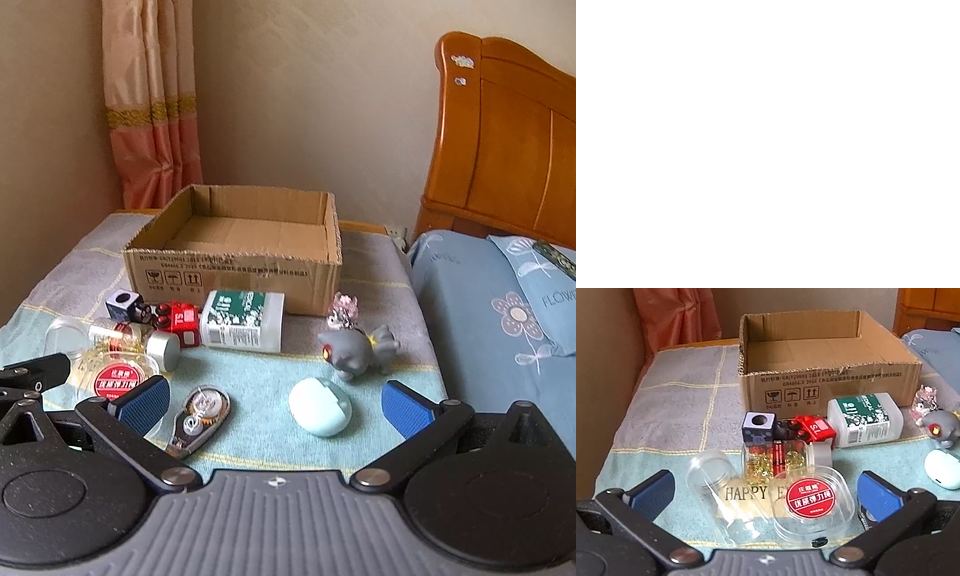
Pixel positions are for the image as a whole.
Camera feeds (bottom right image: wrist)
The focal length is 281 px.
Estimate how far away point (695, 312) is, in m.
0.786
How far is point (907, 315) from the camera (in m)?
0.870
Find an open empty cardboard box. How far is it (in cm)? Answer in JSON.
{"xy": [826, 376], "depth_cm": 34.5}
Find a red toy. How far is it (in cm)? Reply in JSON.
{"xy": [815, 428], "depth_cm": 33.2}
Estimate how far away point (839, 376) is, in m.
0.346
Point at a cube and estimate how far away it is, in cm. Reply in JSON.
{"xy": [758, 426], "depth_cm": 30.9}
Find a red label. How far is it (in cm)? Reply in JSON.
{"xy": [809, 501], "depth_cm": 23.7}
